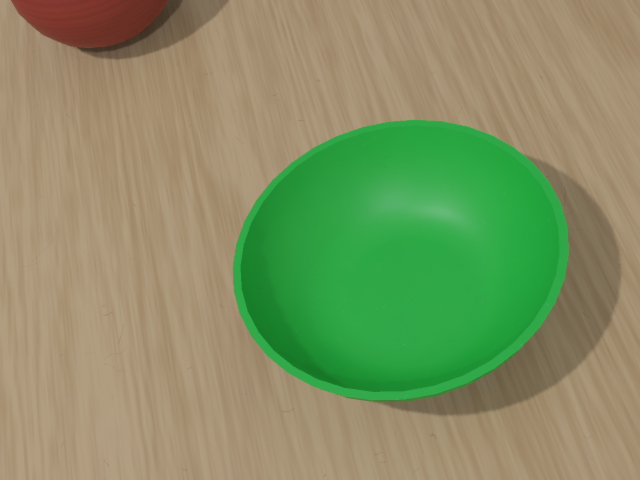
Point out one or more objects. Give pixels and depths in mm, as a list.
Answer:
- bowl [400,260]: 408 mm

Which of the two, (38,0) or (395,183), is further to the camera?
(38,0)

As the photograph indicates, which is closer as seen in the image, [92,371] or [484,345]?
[484,345]

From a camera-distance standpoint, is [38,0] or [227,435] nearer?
[227,435]

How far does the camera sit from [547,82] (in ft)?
1.476

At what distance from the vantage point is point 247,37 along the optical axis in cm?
50.4

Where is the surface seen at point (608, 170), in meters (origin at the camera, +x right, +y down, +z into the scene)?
(0.113, -0.027, 0.417)

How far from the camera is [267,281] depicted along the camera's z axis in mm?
396

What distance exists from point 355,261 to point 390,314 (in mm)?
29

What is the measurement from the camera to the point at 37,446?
39.8cm

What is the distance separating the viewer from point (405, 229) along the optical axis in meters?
0.416

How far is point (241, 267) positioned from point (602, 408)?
0.442 feet

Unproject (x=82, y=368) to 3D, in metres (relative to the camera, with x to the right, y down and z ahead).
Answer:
(-0.092, 0.050, 0.414)

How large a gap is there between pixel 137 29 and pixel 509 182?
202mm

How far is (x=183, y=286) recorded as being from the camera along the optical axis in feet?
1.402

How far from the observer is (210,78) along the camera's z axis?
1.618 ft

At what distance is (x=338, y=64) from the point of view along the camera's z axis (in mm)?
481

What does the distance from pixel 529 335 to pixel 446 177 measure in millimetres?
88
